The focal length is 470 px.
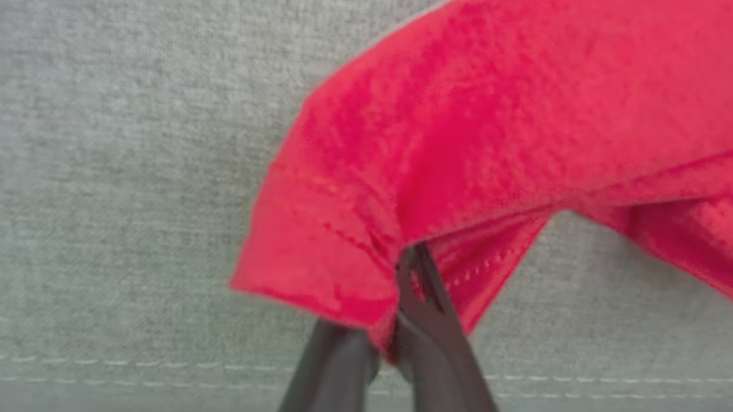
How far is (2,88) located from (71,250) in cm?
3.5

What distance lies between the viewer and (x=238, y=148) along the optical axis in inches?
3.89

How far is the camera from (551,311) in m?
0.121

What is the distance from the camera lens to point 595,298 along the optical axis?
12.1cm

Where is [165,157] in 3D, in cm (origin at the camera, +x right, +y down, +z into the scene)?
(-4.2, -1.0, 9.7)

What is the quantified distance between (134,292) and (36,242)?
23 mm

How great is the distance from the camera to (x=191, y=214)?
0.102 m

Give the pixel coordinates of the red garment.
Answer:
(622, 101)

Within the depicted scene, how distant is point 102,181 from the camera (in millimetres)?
97

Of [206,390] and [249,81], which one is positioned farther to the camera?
[206,390]

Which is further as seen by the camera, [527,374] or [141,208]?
[527,374]

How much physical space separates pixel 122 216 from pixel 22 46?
38 mm

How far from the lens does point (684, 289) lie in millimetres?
123

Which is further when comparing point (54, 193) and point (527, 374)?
point (527, 374)

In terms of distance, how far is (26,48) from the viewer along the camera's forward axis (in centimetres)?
8.9

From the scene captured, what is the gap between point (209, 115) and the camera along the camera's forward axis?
0.096 m

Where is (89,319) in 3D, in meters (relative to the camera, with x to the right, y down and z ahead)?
(-0.064, 0.026, 0.107)

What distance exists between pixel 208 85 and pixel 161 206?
0.028 meters
